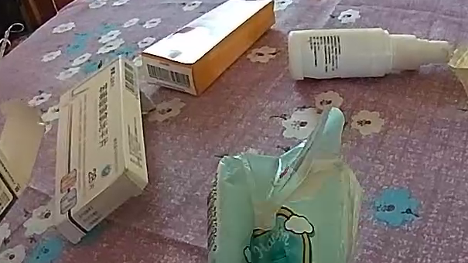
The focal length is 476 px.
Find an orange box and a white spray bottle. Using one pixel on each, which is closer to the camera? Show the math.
Orange box: at (207, 45), depth ≈ 30.2 cm
White spray bottle: at (362, 53), depth ≈ 27.0 cm
Comparison: 27.0 < 30.2
Closer to the camera: white spray bottle
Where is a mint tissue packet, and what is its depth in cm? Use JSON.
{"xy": [285, 251], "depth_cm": 11.0}
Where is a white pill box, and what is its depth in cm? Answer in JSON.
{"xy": [103, 149], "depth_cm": 22.3}
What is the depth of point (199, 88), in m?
0.298
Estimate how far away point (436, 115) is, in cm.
24.3
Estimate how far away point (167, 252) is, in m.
0.203
